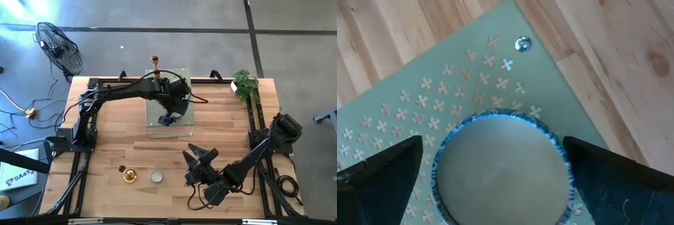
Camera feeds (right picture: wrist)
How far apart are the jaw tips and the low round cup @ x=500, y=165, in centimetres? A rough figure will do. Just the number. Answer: 1
